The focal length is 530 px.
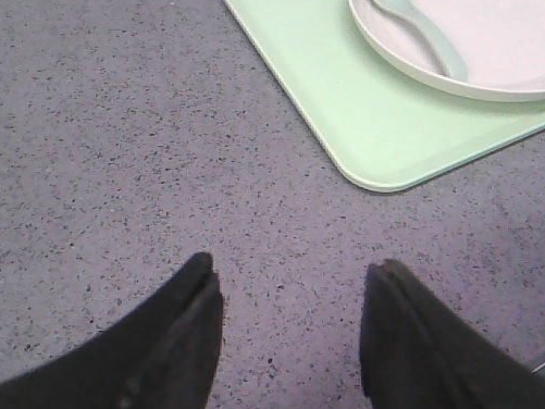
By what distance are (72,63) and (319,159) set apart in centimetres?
21.2

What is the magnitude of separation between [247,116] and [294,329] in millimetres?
161

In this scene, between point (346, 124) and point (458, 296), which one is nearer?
point (458, 296)

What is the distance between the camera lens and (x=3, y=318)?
1.005ft

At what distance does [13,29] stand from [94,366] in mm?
446

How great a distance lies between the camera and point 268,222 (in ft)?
1.10

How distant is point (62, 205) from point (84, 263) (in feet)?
0.15

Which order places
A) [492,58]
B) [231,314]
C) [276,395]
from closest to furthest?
[276,395] → [231,314] → [492,58]

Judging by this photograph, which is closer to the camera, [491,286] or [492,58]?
[491,286]

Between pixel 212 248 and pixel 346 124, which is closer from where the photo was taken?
pixel 212 248

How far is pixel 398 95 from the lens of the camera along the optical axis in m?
0.39

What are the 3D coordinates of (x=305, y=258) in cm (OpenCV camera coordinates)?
(2.0, 3.2, 32.0)

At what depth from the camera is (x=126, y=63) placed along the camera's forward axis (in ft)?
1.38

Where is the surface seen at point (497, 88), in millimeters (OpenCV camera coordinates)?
(170, -87, 391)

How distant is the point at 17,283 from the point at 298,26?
0.28 metres

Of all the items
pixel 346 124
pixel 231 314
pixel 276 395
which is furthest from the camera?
pixel 346 124

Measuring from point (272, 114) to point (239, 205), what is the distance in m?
0.08

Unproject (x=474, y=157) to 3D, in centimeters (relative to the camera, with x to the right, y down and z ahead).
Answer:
(13.6, -3.2, 35.2)

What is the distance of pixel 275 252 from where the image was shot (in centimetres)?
32.3

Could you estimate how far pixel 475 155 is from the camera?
350 mm

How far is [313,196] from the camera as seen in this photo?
1.132ft

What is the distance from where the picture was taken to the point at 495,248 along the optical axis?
32.0 cm

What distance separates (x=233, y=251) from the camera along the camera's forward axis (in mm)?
325
